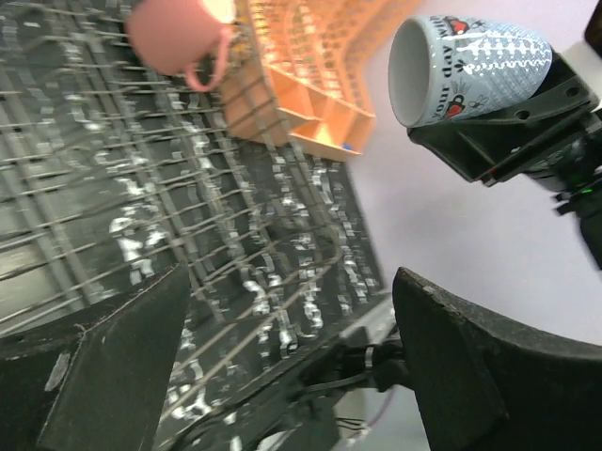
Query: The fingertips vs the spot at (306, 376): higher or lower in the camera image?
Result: higher
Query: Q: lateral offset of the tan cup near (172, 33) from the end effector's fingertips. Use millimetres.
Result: 133 mm left
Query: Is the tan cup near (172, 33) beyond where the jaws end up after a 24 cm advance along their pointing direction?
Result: yes
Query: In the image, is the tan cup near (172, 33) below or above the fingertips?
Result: above
